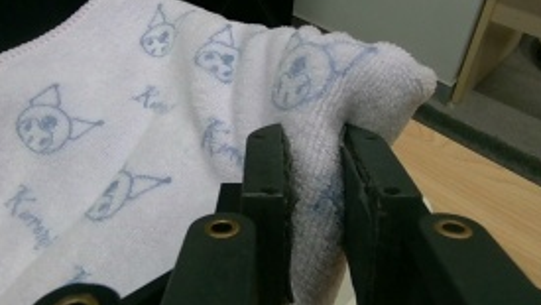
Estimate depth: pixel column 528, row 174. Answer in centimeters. 130.2 centimeters
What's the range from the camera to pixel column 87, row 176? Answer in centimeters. 13.3 centimeters
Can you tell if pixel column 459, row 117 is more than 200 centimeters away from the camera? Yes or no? no
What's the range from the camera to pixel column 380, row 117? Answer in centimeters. 9.8 centimeters
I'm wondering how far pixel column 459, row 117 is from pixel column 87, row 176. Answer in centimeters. 145.5 centimeters
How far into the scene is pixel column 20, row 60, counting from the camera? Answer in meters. 0.162 meters
